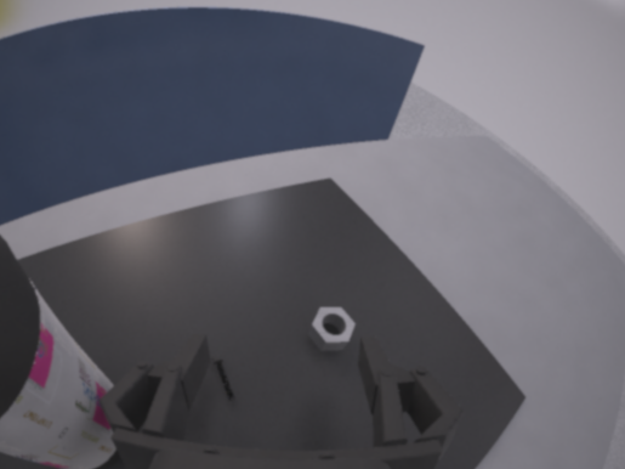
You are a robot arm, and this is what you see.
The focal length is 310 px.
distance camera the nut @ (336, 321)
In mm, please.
206 millimetres
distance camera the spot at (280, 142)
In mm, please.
748 millimetres
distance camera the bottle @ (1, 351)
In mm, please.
42 millimetres
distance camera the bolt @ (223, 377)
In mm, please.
161 millimetres
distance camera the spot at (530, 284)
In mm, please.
306 millimetres
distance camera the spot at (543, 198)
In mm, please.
523 millimetres
